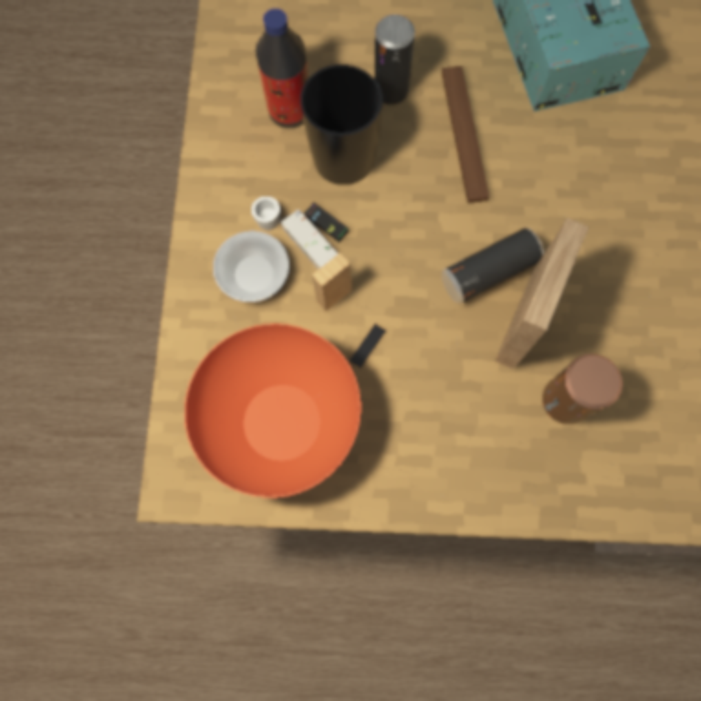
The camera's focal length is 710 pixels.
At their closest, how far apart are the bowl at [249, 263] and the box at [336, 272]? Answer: 2 inches.
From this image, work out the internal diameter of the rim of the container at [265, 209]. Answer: 1 inch.
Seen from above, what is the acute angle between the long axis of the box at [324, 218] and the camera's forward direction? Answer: 47°.
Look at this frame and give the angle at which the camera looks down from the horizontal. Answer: 75°.
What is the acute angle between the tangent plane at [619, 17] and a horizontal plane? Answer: 0°.
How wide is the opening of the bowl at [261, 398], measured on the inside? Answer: 8 inches.
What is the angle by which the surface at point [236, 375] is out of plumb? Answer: 33°.
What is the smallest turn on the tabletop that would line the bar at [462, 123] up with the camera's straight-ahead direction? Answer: 4°.
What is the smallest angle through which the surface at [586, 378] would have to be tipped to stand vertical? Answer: 90°.
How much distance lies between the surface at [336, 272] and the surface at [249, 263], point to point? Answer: 7 inches.
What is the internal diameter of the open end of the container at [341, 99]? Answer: 4 inches.
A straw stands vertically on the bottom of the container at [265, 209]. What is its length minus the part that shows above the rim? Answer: 1 inch.
